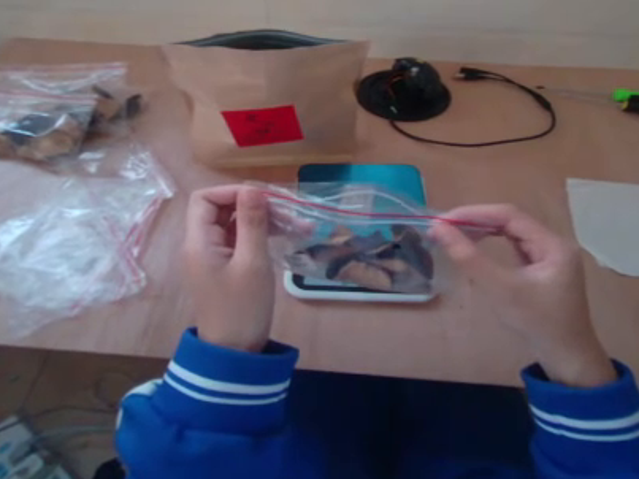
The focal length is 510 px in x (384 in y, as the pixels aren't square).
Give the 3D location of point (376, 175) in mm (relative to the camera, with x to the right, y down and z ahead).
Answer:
(60, -87, 520)

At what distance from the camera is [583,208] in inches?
21.02

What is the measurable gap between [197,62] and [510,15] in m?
0.425

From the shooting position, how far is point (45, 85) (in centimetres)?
56.0

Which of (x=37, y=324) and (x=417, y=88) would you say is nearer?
(x=37, y=324)

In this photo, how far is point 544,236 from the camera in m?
0.297

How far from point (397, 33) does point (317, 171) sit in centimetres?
29.7

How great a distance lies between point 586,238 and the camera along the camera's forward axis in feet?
1.699

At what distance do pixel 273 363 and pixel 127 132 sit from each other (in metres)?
0.405

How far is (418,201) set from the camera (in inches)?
19.60

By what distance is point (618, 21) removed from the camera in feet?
1.778

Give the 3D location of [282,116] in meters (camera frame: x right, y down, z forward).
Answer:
(-0.033, -0.148, 0.447)

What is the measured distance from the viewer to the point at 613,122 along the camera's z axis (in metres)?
0.592

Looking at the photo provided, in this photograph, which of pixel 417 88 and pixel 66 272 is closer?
pixel 66 272

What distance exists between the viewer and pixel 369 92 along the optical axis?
612 millimetres

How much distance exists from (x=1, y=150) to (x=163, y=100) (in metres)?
0.195

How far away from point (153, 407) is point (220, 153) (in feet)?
1.002

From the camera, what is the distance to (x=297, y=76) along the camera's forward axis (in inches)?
15.33

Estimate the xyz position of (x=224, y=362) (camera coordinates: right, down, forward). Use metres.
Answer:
(-0.049, 0.081, 0.313)

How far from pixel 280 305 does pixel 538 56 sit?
20.98 inches
